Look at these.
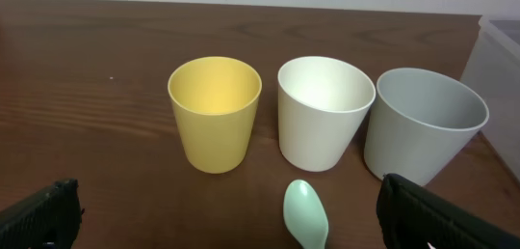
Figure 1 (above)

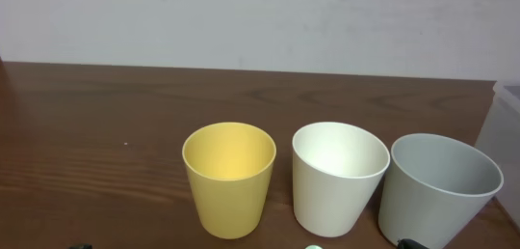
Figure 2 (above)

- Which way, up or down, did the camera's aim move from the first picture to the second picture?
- Up
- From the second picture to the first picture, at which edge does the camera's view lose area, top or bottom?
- Top
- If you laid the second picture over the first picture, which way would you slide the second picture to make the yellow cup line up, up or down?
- Up
